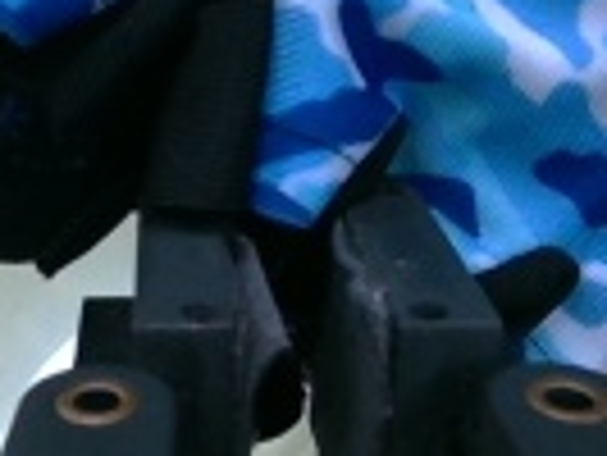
For the log: distance between the surface at [581, 216] and the surface at [472, 11]? (Unit: metres)
0.026
Tell me which of the surface at [381, 335] and the surface at [381, 193] sits nearer to the lens.
surface at [381, 335]
Can you see whether the surface at [581, 216] or the surface at [180, 344] is farther from the camera?
surface at [581, 216]
How much distance separates the camera from the surface at [230, 239]? (Unit: metres)
0.092
Let me know the depth of the surface at [152, 189]. (Unit: metres)
0.092
Give the 3D distance separating the surface at [152, 189] and the surface at [381, 193]. (Unit: metres)
0.024
How far away from the viewer does the surface at [472, 11] sit? (Unit: metres)
0.096
